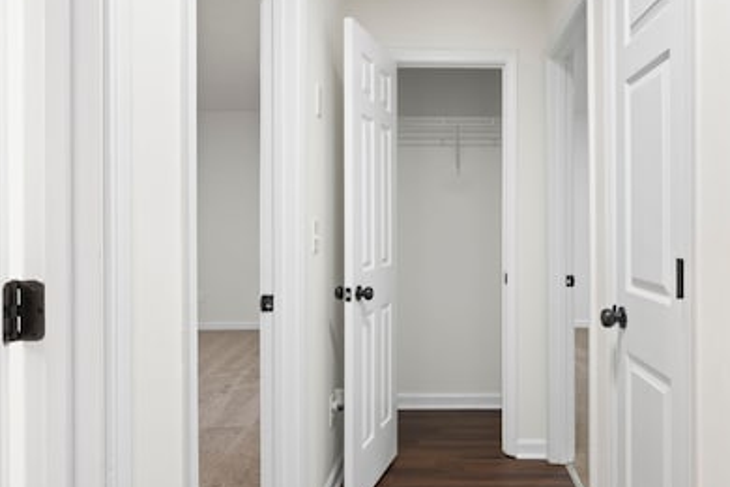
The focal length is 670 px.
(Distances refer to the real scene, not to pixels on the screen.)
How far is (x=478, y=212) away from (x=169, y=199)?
3639 millimetres

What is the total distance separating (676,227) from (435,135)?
11.2 ft

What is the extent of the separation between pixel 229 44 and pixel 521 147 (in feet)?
9.92

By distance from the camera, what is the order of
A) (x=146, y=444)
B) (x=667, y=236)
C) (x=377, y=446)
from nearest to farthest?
(x=146, y=444), (x=667, y=236), (x=377, y=446)

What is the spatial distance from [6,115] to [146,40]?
0.38 m

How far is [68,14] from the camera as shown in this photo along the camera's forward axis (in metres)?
1.10

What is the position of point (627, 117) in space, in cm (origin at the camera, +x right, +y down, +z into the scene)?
(82, -39, 201)

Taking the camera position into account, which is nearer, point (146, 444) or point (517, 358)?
point (146, 444)

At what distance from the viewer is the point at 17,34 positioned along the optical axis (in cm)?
107

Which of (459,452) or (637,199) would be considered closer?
(637,199)

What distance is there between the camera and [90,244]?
1109mm

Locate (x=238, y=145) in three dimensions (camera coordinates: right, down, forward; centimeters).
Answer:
(-148, -117, 833)

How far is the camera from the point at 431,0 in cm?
369

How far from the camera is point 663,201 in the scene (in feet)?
5.51

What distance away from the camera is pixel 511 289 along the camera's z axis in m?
3.62

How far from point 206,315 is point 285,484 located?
624cm

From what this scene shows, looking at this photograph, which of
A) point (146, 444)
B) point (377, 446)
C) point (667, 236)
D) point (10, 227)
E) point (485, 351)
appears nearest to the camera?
point (10, 227)

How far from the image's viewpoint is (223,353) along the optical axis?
689cm

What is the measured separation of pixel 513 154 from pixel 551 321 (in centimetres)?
93

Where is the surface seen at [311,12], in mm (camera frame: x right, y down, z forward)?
(-209, -948, 2824)

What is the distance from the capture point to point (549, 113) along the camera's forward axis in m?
3.54

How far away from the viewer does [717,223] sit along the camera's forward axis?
1.36m

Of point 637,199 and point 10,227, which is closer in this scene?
point 10,227
